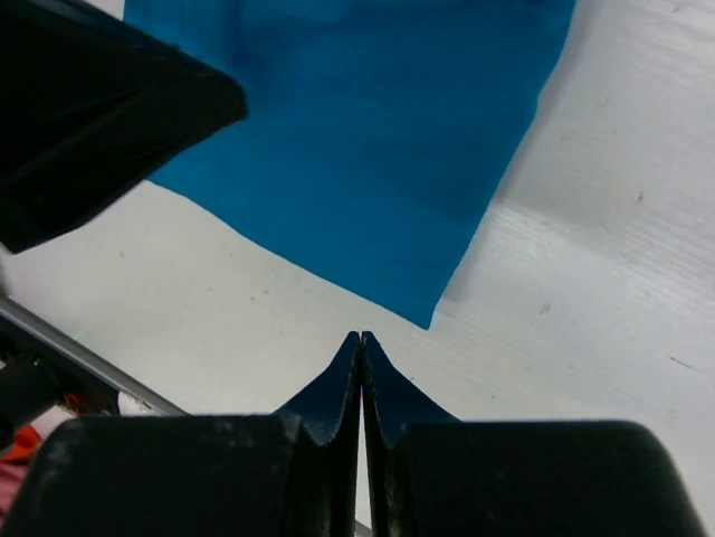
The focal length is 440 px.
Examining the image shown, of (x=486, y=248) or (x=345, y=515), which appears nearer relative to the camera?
(x=345, y=515)

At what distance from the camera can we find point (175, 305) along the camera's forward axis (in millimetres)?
337

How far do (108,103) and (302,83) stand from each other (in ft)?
0.324

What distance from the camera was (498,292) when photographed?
0.220 m

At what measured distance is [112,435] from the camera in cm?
3.3

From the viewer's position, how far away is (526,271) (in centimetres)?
20.9

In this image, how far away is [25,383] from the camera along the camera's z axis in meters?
0.434

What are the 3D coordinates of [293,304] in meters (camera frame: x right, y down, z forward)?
(-0.047, 0.019, 0.284)

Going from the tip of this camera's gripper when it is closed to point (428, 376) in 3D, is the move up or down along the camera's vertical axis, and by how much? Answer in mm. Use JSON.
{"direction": "down", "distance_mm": 43}

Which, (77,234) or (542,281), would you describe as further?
(77,234)

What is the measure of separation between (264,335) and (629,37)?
0.260 metres

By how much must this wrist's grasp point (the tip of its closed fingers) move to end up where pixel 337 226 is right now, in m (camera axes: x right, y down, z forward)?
(-0.014, -0.044, 0.081)

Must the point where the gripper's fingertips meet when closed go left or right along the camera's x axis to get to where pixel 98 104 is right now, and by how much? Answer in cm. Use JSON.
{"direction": "left", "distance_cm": 7.3}

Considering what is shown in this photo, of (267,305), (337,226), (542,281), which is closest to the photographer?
(542,281)

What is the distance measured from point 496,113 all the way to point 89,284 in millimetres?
359

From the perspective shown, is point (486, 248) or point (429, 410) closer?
point (429, 410)

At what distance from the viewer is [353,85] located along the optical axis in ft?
0.634

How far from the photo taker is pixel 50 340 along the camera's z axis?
1.456 feet

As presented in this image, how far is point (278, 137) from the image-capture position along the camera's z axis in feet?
0.724

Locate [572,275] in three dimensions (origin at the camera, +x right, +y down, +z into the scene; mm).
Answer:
(95, 0, 201)

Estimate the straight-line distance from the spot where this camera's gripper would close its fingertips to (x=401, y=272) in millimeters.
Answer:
86

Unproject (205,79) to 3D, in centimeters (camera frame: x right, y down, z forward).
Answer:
(-5.1, -6.2, 13.7)

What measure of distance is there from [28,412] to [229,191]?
36.8cm

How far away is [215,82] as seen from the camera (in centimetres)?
14.1

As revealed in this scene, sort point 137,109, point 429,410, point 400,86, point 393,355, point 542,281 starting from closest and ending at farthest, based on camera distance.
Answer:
point 429,410, point 137,109, point 400,86, point 542,281, point 393,355

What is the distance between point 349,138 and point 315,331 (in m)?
0.132

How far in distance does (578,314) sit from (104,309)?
374 mm
